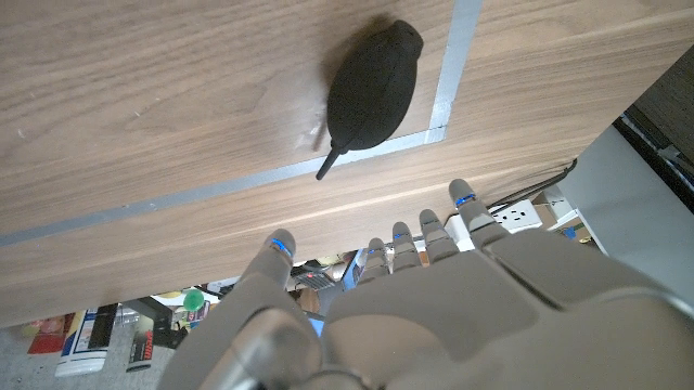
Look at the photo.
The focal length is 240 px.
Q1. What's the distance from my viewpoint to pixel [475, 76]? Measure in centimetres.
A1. It's about 19.8 cm away.

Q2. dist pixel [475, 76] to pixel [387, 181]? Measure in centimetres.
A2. Estimated: 13.9 cm.

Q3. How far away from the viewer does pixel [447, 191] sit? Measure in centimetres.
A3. Maybe 35.0 cm.

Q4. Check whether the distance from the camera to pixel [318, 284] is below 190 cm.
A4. Yes

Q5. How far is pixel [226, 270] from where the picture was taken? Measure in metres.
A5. Estimated at 0.457 m.

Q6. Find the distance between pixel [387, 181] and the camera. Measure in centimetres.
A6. The depth is 30.5 cm.

